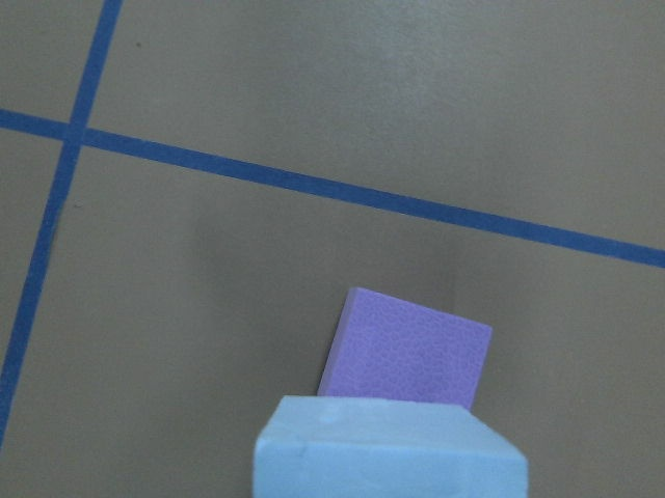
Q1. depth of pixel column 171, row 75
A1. The depth is 267 mm.

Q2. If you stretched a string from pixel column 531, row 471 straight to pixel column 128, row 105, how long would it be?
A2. Around 299 mm, point to point.

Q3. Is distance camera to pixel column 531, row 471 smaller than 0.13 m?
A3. nope

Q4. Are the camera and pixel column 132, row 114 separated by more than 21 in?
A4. nope

